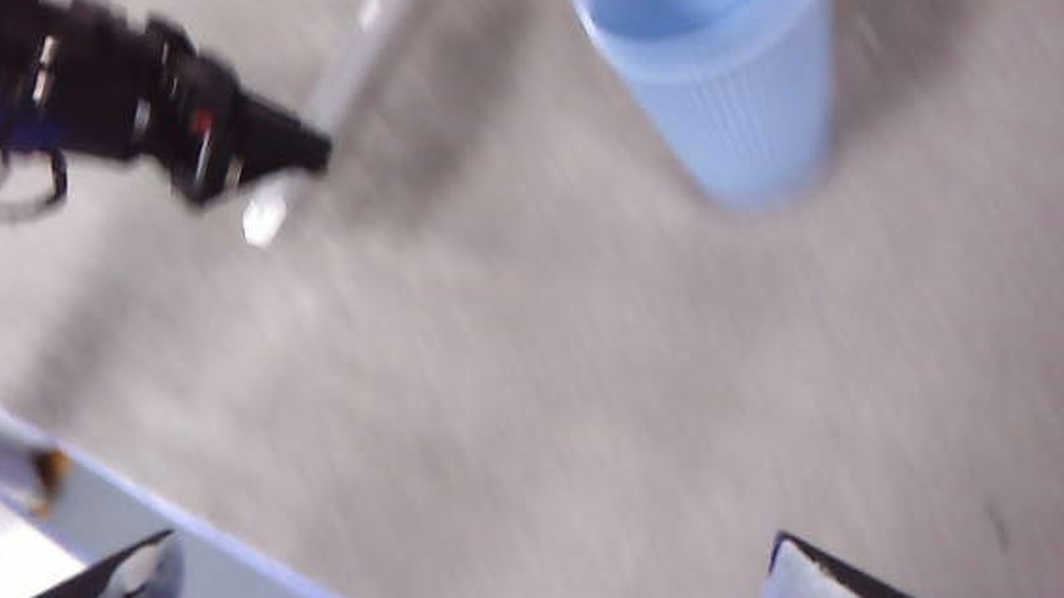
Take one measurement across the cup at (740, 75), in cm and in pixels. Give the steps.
Actual size ≈ 7.3 cm
Endpoints: (619, 75), (833, 75)
Size in the image = 833 - 619 = 214 px
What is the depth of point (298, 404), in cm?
44.3
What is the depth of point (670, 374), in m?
0.35
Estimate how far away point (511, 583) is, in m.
0.35
